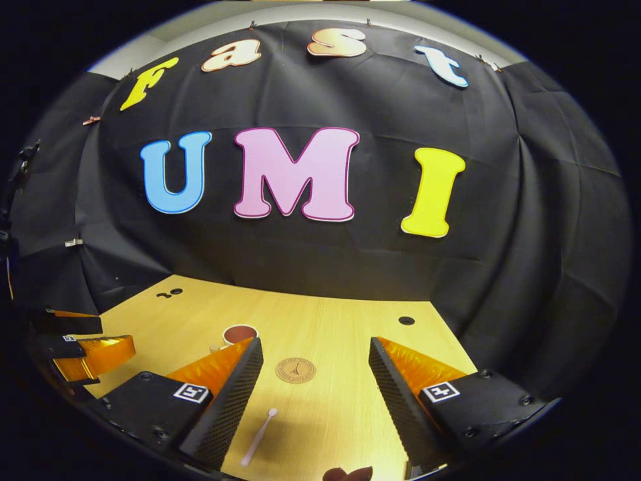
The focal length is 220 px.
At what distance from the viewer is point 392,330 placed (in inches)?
20.60

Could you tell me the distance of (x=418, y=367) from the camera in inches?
3.61

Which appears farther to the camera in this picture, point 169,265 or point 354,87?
point 169,265

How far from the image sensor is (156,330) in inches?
16.42

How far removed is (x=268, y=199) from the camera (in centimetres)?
59.1

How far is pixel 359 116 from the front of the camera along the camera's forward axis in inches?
19.88

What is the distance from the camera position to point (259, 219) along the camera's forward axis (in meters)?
0.617

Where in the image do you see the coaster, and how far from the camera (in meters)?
(294,369), 0.371 meters

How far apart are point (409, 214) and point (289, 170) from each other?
1.213ft

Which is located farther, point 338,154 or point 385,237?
point 385,237

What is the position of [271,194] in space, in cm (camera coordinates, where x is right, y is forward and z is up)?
(-13.8, 58.7, 14.8)

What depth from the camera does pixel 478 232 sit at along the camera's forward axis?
57.0 cm

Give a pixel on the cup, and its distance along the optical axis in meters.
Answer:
[239,333], 0.391 meters

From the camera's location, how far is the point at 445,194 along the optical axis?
552 millimetres

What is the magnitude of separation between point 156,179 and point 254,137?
0.384 m

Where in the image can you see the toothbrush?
[258, 437]

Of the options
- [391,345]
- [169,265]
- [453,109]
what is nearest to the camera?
[391,345]

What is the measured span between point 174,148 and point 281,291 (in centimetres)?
67.5

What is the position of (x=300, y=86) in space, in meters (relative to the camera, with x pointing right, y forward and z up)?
(-0.050, 0.475, 0.514)

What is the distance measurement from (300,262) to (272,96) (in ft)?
1.939
